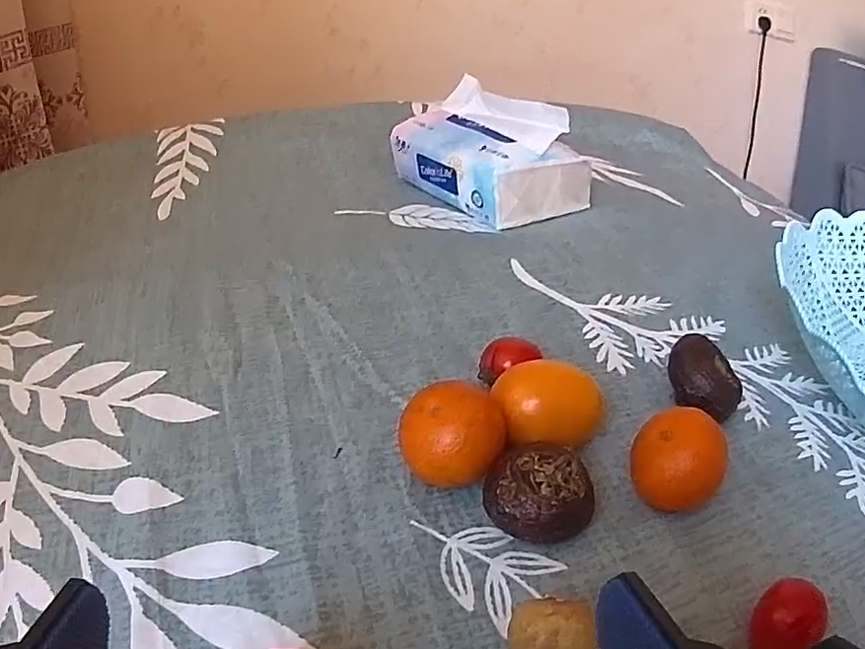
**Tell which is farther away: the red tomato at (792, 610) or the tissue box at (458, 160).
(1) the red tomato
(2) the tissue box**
2

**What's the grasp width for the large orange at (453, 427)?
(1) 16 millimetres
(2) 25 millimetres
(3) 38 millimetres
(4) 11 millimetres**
3

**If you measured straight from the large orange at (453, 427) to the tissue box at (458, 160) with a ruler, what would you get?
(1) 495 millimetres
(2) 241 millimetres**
2

